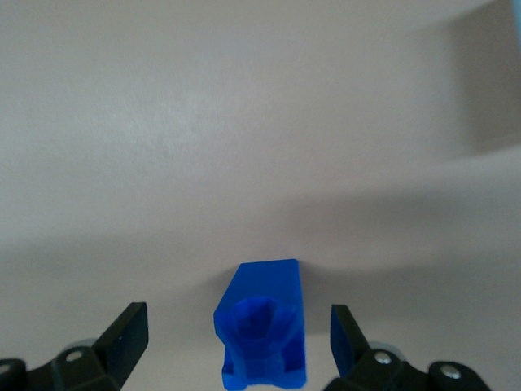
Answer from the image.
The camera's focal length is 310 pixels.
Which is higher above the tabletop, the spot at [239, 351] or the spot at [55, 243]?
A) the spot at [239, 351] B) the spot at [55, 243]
A
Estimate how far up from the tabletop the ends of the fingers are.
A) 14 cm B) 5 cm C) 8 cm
C
